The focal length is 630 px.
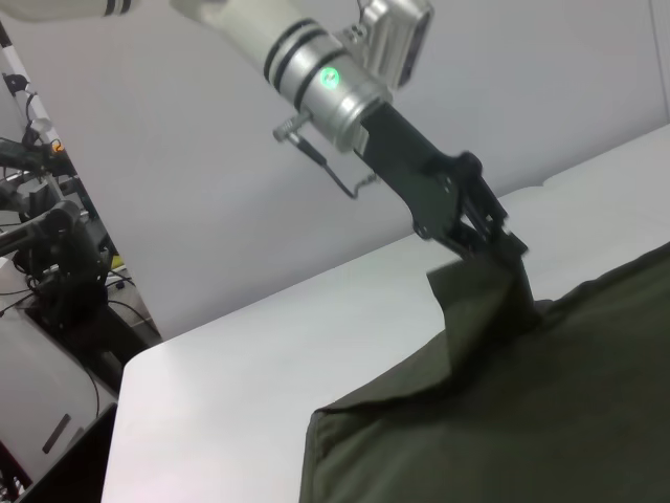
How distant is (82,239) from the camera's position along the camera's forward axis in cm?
177.1

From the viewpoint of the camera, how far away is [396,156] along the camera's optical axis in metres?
0.49

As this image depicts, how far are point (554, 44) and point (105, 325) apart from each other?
1692 millimetres

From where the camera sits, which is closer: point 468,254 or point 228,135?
point 468,254

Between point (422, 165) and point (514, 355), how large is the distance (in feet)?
0.55

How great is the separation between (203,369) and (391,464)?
333 millimetres

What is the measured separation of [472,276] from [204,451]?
279mm

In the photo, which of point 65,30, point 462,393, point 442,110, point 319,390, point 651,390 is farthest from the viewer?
point 442,110

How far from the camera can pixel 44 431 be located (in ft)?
6.42

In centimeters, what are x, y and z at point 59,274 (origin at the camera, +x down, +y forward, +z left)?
(6.0, 182.4, 80.4)

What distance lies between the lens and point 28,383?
75.90 inches

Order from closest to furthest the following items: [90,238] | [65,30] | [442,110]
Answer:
[65,30] → [442,110] → [90,238]

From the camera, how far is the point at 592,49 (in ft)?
2.82

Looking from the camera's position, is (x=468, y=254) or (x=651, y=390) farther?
(x=468, y=254)

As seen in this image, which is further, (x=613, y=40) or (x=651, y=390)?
(x=613, y=40)

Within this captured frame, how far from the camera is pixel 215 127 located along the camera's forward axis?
0.80m

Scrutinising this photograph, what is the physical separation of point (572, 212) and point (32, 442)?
71.01 inches

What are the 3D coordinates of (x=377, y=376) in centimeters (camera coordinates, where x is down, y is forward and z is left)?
(11.1, 56.8, -3.2)

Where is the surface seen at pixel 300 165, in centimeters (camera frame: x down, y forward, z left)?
(-11.6, 83.4, 5.3)

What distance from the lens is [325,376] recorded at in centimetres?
60.3

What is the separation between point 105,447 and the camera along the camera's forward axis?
27.30 inches

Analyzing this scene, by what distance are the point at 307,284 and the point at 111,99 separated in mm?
330

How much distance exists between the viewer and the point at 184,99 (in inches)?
30.71
